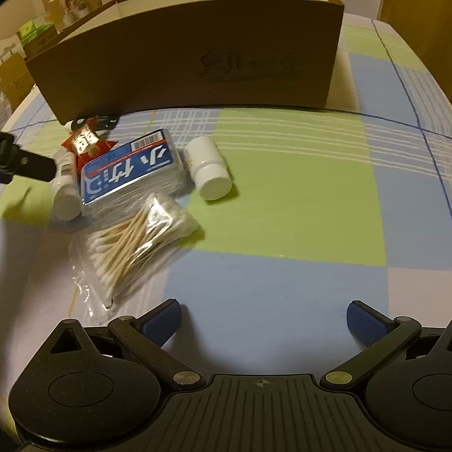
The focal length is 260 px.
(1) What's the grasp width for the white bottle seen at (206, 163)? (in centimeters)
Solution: Approximately 2.6 cm.
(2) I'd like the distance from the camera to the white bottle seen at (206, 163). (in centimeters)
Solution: Approximately 17.6 cm.
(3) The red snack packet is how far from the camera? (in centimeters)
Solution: Approximately 19.7 cm.
